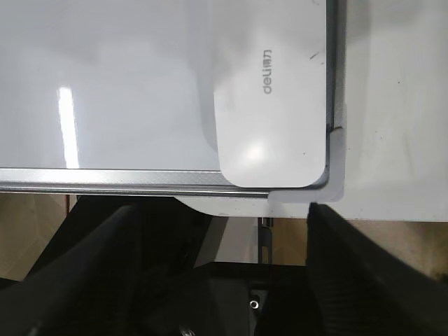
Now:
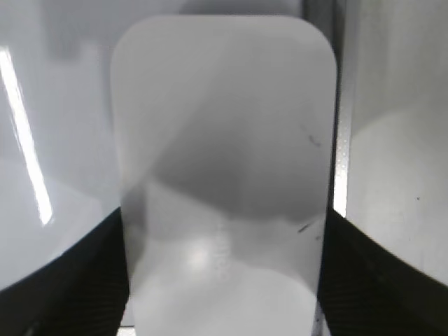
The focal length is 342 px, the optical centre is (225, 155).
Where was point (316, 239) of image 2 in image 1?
[322, 64]
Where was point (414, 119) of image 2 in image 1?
[392, 22]
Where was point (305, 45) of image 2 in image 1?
out of view
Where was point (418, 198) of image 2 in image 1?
[398, 82]
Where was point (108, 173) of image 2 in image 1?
[191, 52]
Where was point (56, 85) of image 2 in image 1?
out of view
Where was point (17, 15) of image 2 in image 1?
out of view
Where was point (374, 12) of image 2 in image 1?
out of view
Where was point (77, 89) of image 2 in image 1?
out of view
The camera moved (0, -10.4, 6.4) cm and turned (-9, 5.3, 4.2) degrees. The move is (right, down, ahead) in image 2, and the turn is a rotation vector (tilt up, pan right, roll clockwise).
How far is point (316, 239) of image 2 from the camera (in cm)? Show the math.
Same point in image 1: (322, 64)
Lens distortion: small
With the camera's turn undone = (322, 64) rotated by (9, -5.3, -4.2) degrees = (284, 0)
Shift in y = 0 - 239 = -239 px
Pixels from centre = 0 - 155 = -155 px
Depth = (focal length * move down - pixels from centre * move ahead) / shift = (342 * (-10.4) - (-155) * 6.4) / (-239) = (-3556.8 - (-992)) / (-239) = -2564.8 / (-239) = 10.7 cm
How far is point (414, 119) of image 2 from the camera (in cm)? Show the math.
Same point in image 1: (392, 22)
Lens distortion: small
With the camera's turn undone = (392, 22) rotated by (9, -5.3, -4.2) degrees = (353, -49)
Shift in y = -49 - 119 = -168 px
Pixels from centre = -49 - 155 = -204 px
Depth = (focal length * move down - pixels from centre * move ahead) / shift = (342 * (-10.4) - (-204) * 6.4) / (-168) = (-3556.8 - (-1305.6)) / (-168) = -2251.2 / (-168) = 13.4 cm
